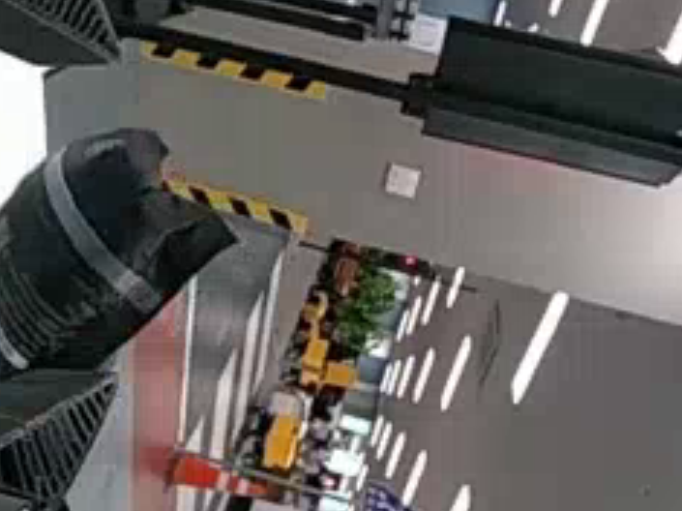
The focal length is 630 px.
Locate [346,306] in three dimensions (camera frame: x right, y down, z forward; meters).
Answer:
(0.087, 0.756, 9.546)

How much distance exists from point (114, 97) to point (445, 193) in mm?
1371

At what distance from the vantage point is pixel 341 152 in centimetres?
256.7

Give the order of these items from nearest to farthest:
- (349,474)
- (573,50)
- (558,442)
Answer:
(573,50)
(558,442)
(349,474)

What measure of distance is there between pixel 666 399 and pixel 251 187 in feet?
7.382

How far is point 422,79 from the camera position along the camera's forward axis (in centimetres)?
163.2

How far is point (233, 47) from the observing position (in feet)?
5.427

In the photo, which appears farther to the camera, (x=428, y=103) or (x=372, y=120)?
(x=372, y=120)

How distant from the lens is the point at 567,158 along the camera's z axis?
1770 mm

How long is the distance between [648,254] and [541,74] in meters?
1.281

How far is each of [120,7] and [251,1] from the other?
1.601ft

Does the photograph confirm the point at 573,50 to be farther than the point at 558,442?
No

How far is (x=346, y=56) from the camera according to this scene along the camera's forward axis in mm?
2709

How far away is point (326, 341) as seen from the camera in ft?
31.705

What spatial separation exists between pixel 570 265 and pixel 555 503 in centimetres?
216.4

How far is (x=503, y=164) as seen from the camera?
2.481m

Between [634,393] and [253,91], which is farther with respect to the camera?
[634,393]

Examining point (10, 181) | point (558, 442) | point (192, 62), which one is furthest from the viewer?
point (558, 442)

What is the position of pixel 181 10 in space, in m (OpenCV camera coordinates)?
(-0.713, -1.098, 2.736)

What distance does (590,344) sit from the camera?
13.790 feet

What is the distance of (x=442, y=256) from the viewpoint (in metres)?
2.732

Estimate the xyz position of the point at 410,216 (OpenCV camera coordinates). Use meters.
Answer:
(0.295, -0.168, 2.663)

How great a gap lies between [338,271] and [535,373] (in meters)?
4.604
